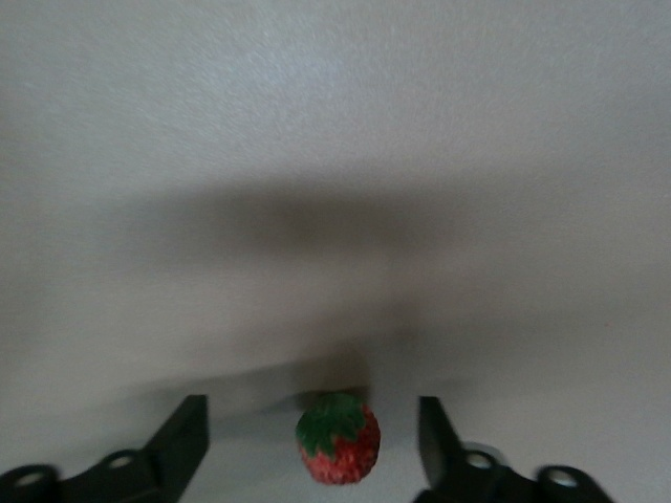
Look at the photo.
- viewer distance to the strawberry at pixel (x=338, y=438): 13.8 centimetres
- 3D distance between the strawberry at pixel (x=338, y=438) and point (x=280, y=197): 8.5 centimetres
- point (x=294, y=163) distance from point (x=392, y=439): 12.0 centimetres
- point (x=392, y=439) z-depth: 17.2 centimetres
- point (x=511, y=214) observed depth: 15.2 centimetres
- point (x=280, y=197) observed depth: 14.3 centimetres
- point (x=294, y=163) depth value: 14.0 centimetres
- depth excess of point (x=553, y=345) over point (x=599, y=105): 2.3 centimetres
